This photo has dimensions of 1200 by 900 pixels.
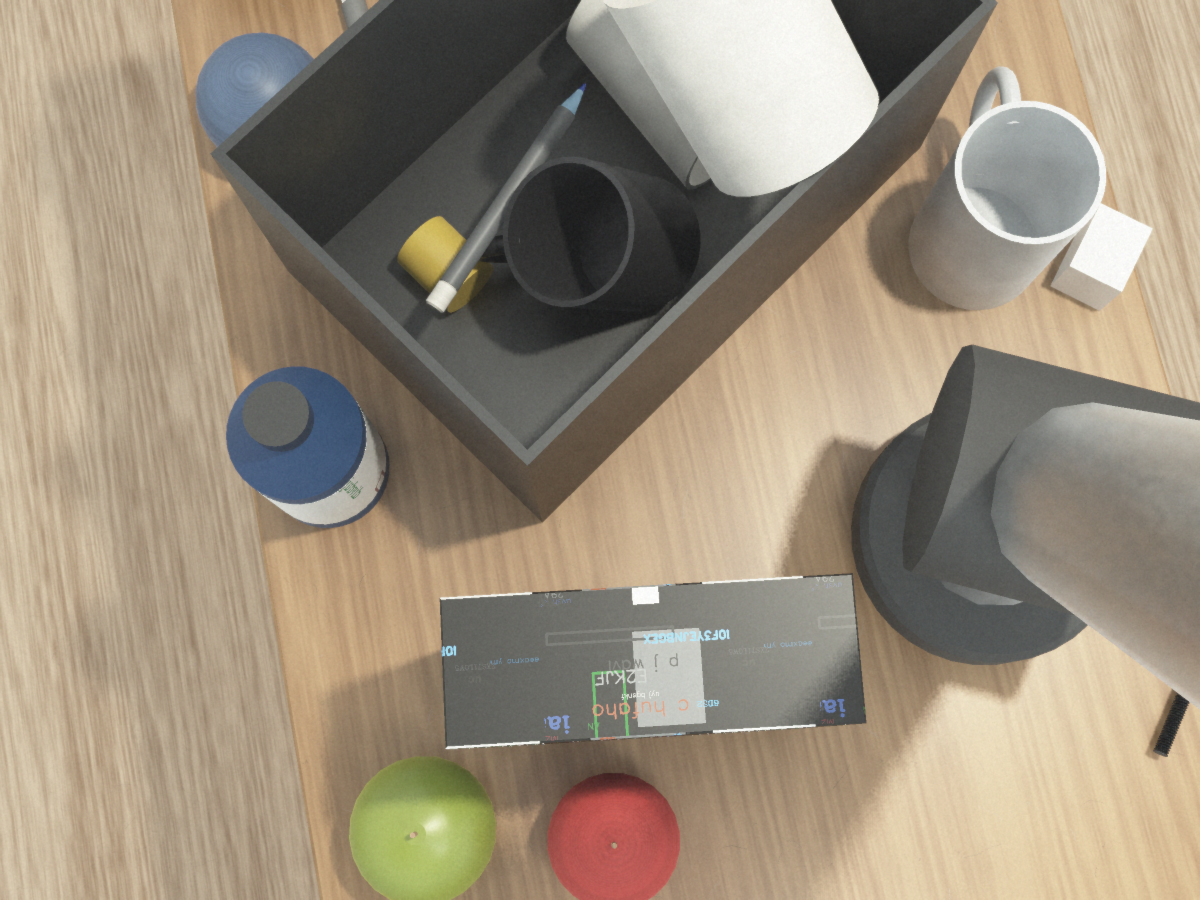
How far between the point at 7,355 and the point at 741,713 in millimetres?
1104

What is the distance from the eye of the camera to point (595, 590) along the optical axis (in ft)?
1.958

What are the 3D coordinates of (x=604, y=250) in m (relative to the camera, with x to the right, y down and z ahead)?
(0.002, -0.108, 0.820)

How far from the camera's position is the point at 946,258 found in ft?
2.588

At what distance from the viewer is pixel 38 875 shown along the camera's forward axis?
54.36 inches

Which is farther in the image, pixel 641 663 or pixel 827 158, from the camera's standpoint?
pixel 827 158

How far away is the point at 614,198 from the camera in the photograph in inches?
32.13

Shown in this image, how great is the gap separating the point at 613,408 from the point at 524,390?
125mm

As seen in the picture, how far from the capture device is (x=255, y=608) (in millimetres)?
1427

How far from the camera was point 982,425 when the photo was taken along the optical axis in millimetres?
615

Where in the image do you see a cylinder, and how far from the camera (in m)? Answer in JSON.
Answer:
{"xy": [436, 258], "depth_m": 0.804}

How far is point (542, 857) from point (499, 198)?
338 mm

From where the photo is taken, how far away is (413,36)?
731 mm

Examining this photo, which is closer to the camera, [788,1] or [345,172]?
[788,1]

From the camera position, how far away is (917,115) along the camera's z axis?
75.6cm

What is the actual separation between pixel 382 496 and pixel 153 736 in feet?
2.296

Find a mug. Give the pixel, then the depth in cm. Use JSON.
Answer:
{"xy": [590, 234], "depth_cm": 82.4}

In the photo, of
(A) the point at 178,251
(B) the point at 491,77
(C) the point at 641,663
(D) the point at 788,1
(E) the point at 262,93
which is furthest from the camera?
(A) the point at 178,251

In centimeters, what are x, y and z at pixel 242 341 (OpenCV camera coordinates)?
(-19.6, -6.0, 83.4)
